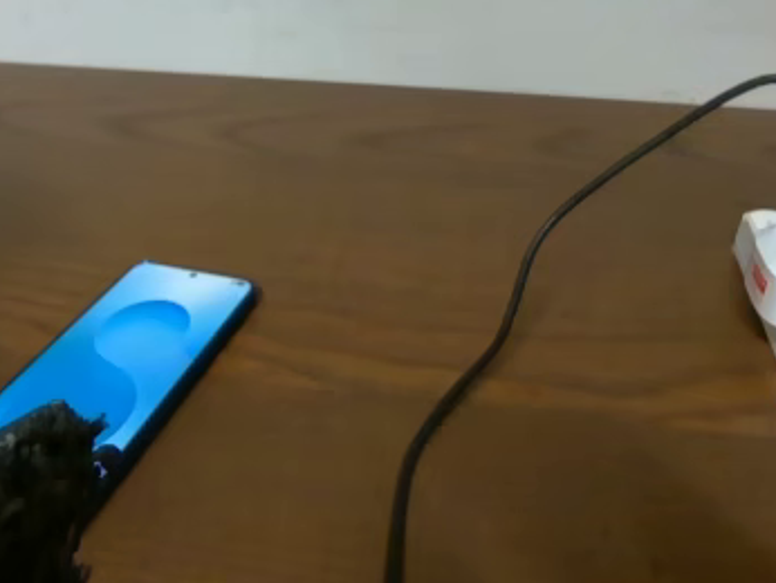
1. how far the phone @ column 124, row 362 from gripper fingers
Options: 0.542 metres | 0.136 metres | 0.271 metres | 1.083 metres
0.271 metres
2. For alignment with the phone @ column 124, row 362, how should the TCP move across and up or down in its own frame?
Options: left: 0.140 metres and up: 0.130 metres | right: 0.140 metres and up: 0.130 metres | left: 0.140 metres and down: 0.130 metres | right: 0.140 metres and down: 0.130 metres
left: 0.140 metres and down: 0.130 metres
